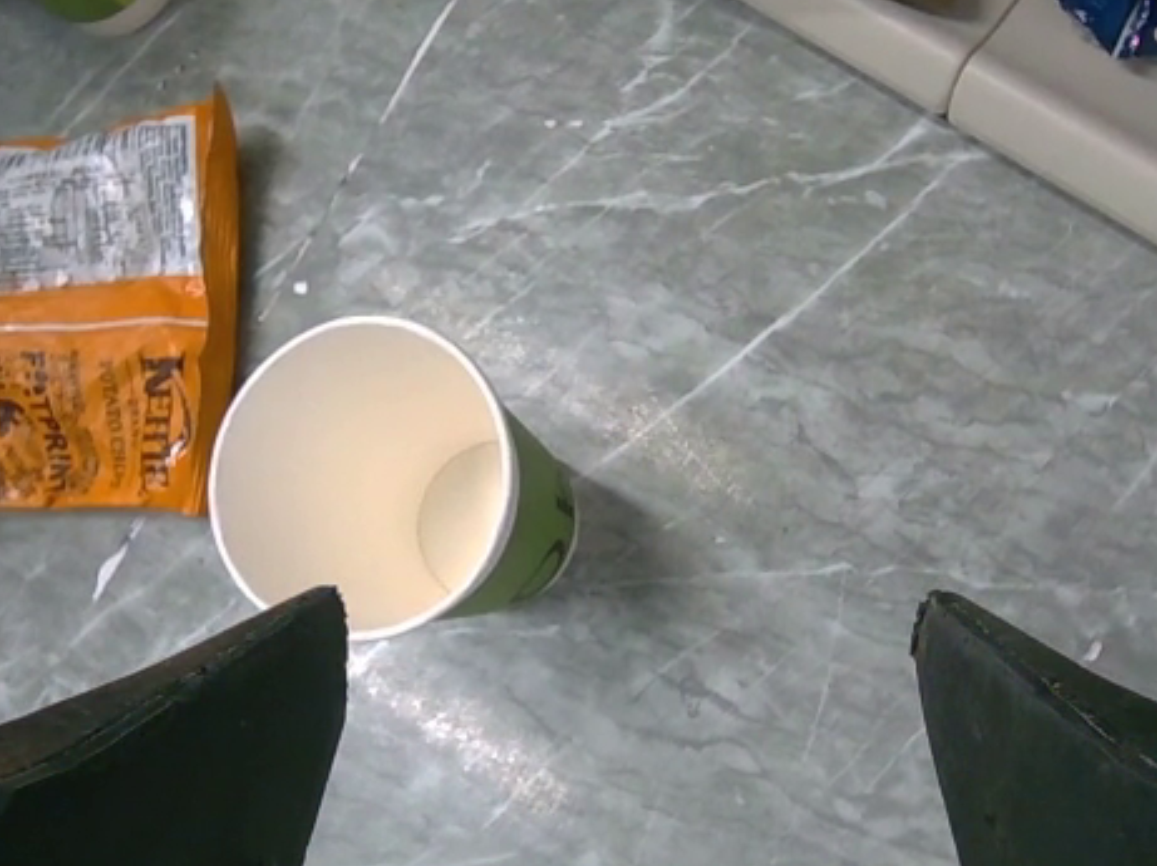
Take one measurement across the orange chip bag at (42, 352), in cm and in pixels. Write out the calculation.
Real size ≈ 15.1 cm
Opposite edges: (42, 139), (42, 508)
Apparent size = 508 - 139 = 369 px
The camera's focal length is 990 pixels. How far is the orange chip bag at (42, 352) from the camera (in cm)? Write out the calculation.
Depth = focal length * real size / apparent size = 990 * 15.1 / 369 = 40.5 cm
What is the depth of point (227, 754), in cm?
10.9
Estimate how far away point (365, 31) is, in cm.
41.6
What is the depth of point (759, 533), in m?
0.348
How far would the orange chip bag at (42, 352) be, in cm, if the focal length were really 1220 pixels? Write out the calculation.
Depth = focal length * real size / apparent size = 1220 * 15.1 / 369 = 49.9 cm
